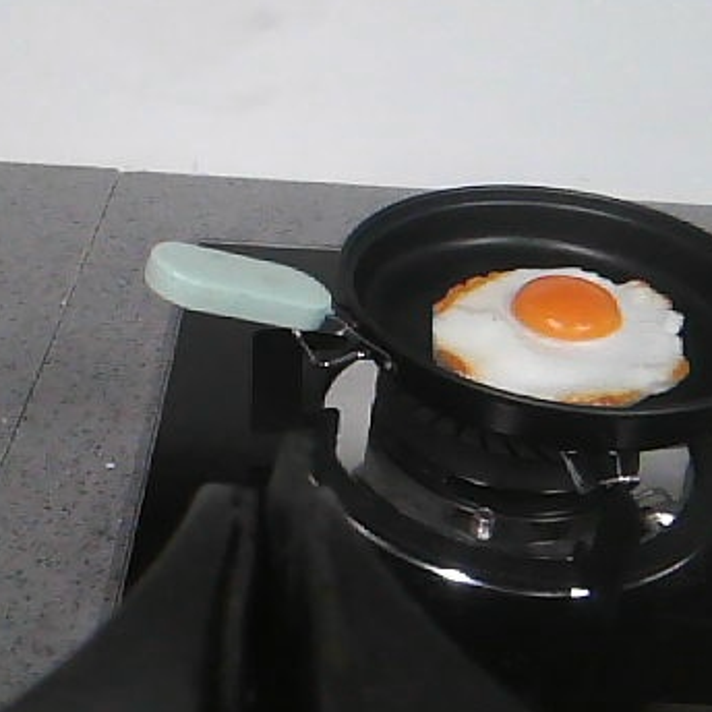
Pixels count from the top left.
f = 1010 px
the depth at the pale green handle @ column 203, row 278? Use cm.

31.9 centimeters

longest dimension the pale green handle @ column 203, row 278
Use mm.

63 millimeters

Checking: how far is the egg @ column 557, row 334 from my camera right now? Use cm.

37.7 centimeters

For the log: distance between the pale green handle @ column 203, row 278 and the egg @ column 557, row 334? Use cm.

14.1 centimeters

